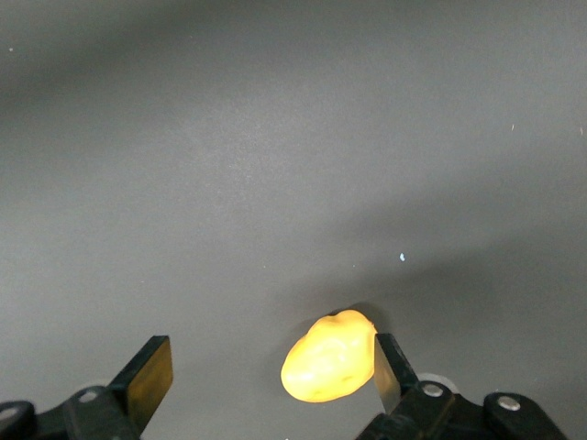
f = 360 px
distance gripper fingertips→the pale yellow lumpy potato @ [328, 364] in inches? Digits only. 5.2
